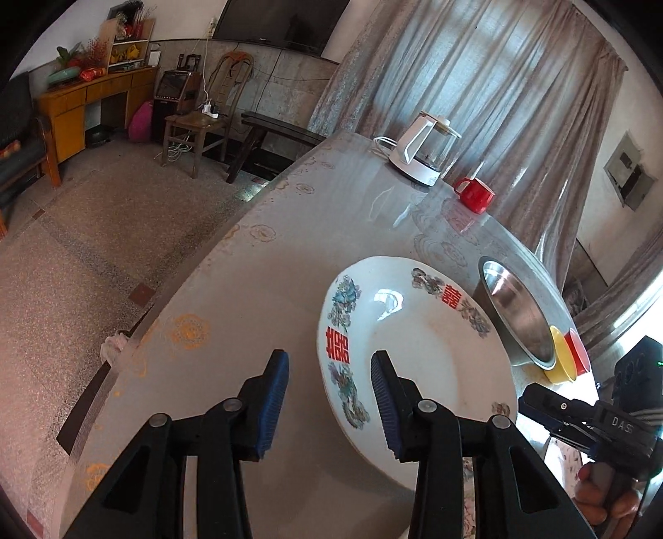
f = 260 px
Between the spot at 447,192 and the spot at 197,384, the one more in the foreground is the spot at 197,384.
The spot at 296,110 appears at a camera distance of one hundred fifty-eight centimetres.
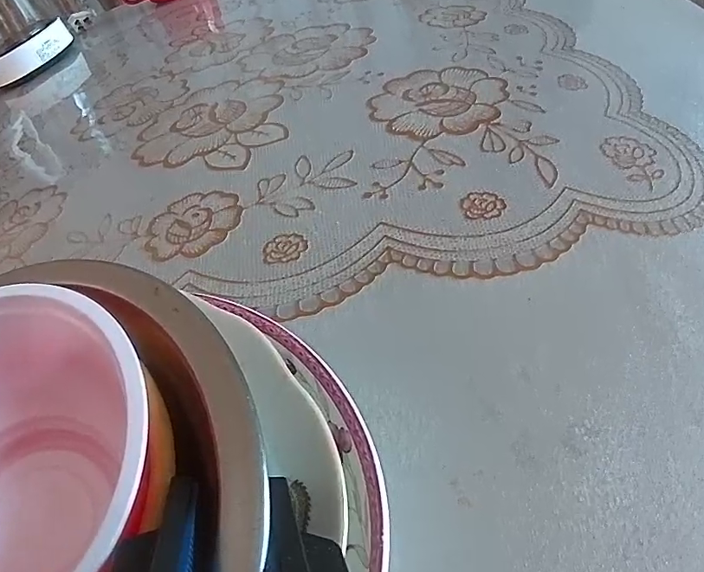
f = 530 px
Between the spot at 623,310 and the spot at 400,77, the one more in the foreground is the spot at 623,310.
The spot at 120,170 appears at a camera distance of thirty-three centimetres.
